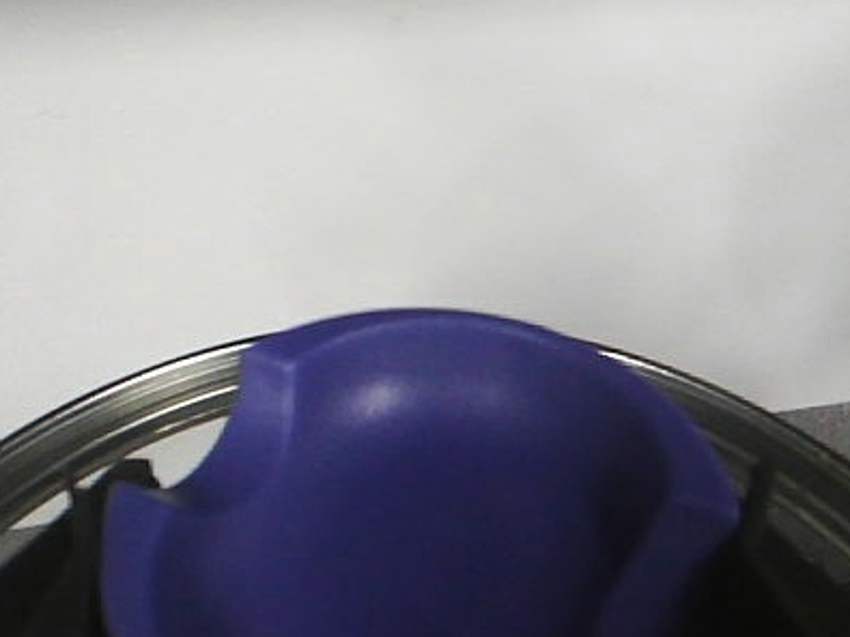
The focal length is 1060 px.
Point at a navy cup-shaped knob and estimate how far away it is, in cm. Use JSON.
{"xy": [414, 582], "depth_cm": 10.5}
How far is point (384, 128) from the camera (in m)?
0.415
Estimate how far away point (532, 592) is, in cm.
10.4
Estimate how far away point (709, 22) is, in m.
0.419
